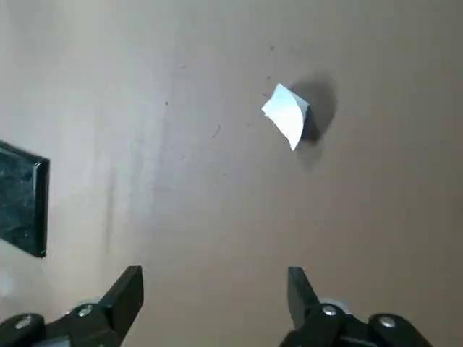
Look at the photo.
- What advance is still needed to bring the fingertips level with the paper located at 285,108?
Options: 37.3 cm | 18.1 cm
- 18.1 cm
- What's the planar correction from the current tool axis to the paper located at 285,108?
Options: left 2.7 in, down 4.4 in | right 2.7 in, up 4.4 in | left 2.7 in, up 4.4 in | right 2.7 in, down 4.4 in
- right 2.7 in, up 4.4 in
